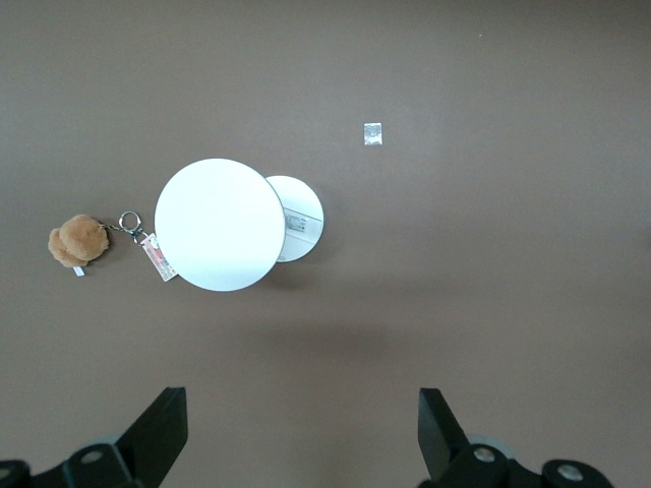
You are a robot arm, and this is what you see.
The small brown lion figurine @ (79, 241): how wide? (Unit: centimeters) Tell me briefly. The small brown lion figurine @ (79, 241): about 7.5 cm.
